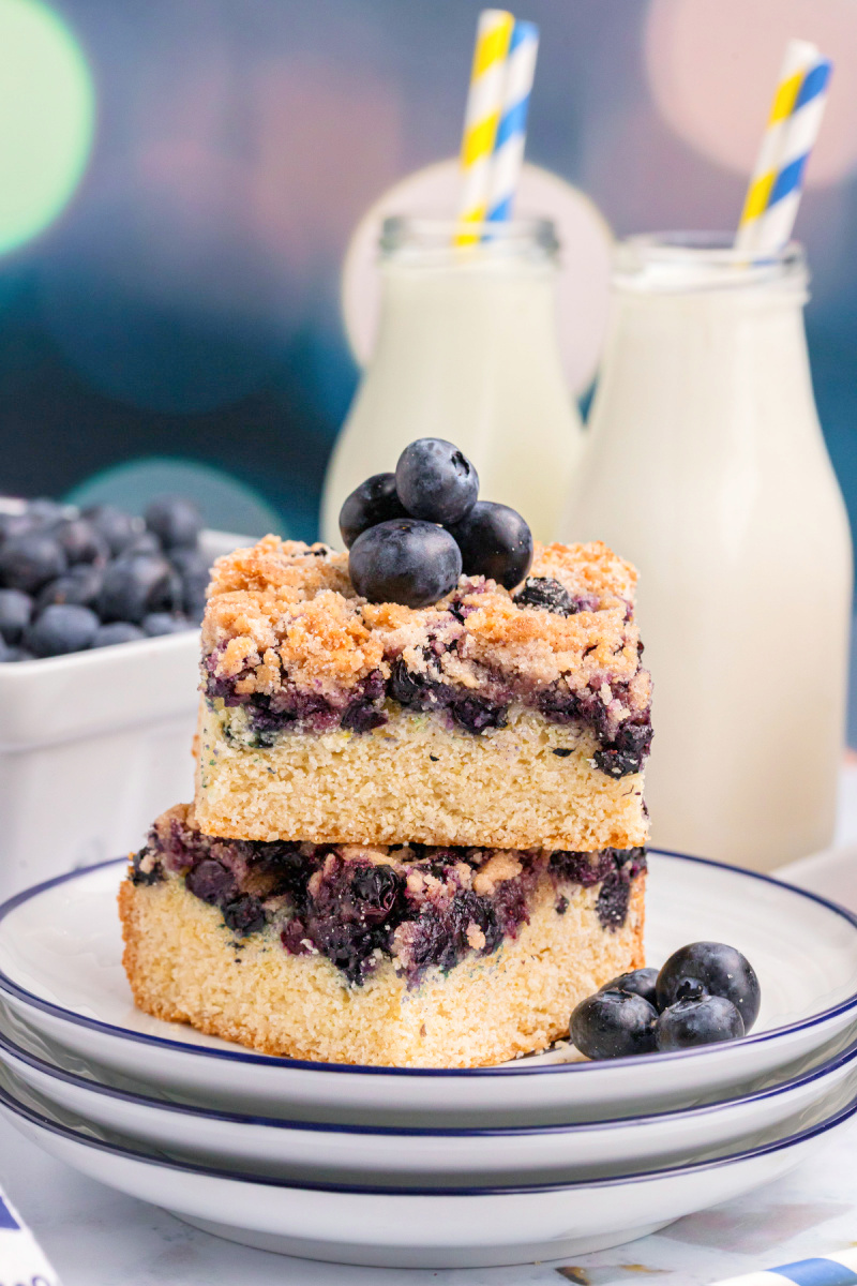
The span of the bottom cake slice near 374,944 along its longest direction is 9 centimetres.
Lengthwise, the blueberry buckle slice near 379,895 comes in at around 8 centimetres.
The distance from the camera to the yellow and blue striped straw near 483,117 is 52 centimetres.
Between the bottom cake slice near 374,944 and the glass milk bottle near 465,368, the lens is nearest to the bottom cake slice.
